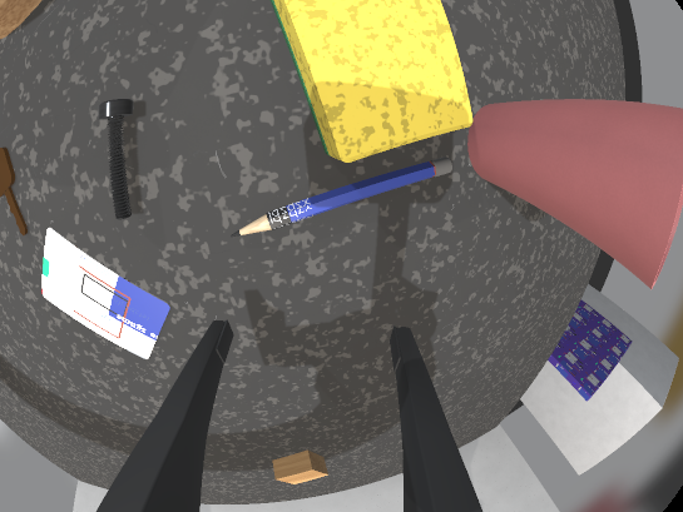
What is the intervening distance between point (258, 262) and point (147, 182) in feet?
0.21

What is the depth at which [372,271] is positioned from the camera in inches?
5.51

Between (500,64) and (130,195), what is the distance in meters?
0.20

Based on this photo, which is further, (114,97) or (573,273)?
(573,273)

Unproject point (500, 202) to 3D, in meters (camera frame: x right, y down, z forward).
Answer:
(0.102, -0.033, 0.145)

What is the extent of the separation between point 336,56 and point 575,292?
1.292 feet

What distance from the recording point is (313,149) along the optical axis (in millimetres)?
103

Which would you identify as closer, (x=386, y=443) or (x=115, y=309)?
(x=115, y=309)

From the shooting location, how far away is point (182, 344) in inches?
5.07

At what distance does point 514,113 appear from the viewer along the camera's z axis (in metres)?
0.09

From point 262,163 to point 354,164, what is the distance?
0.129ft

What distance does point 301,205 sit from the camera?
10.6cm

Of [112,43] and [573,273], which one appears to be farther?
[573,273]

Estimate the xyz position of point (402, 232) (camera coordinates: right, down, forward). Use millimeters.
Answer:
(32, -12, 134)

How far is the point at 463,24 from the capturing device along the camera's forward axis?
8.9 centimetres

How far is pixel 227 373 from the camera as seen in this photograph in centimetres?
14.7

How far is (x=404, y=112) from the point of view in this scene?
80 mm
